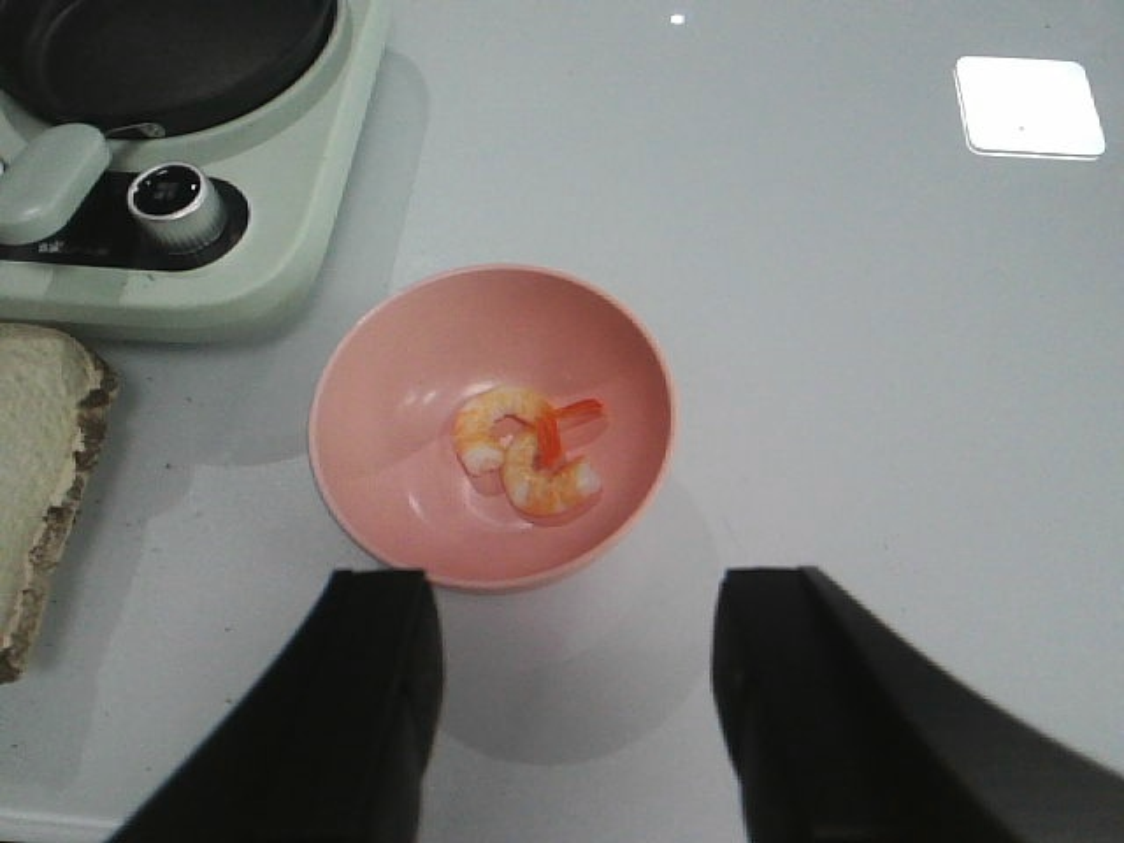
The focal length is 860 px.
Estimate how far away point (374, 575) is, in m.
0.107
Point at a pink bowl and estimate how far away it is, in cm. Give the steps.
Position in the image: (387, 459)
Edges: (329, 365), (655, 487)
Size in pixels = √((655 − 329)² + (487 − 365)²) = 348 px
Real size ≈ 13.4 cm
Depth = focal length × real size / size in pixels = 860 × 13.4 / 348 = 33.1 cm
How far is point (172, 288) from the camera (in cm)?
35.1
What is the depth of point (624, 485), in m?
0.341
